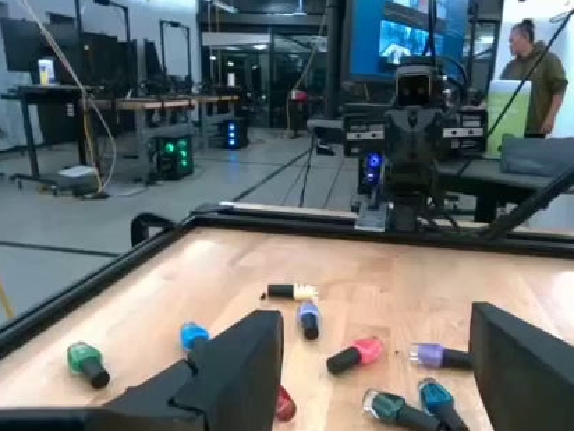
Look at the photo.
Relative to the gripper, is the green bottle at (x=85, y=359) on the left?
Yes

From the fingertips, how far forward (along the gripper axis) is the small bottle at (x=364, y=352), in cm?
~26.1cm

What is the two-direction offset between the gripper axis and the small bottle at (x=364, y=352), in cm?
Right 1.8cm; down 18.5cm

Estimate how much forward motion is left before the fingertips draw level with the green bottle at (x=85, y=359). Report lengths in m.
~0.227m

